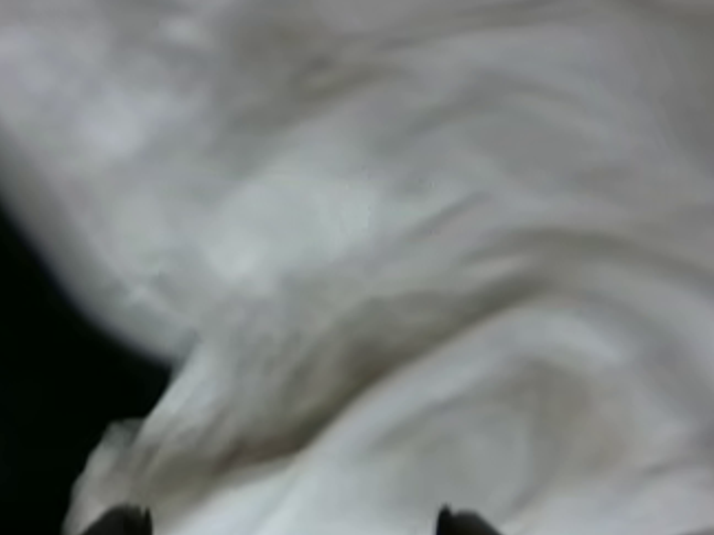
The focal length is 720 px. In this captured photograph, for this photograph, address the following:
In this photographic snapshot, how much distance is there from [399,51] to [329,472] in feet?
0.587

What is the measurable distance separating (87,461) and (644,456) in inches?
9.01

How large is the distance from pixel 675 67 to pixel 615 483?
15.7 cm

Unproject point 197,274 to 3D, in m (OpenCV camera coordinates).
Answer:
(-0.071, 0.003, 0.314)

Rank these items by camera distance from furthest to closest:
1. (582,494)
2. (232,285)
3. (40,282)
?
(40,282) > (232,285) > (582,494)

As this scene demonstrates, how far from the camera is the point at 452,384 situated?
27.2 centimetres

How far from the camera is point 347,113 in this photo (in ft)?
1.029

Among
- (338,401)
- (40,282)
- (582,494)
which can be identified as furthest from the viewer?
(40,282)

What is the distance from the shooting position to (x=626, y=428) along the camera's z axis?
263 mm

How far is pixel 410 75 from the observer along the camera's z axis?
30.9cm

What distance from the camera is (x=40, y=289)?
335 millimetres

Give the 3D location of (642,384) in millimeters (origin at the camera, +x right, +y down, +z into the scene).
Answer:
(101, 42, 264)

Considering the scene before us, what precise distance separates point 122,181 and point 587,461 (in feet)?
0.783

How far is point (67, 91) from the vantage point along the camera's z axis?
1.162 ft

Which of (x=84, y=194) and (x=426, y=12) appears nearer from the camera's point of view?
(x=426, y=12)

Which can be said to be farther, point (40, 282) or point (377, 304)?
point (40, 282)

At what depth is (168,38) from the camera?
349 millimetres

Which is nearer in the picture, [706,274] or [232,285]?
[706,274]

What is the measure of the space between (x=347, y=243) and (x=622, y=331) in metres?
0.111

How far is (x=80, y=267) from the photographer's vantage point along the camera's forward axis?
1.089 ft

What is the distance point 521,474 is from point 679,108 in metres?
0.149

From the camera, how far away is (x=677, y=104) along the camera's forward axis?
0.280m

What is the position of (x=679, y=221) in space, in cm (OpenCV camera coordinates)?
(11.8, -1.7, 27.4)
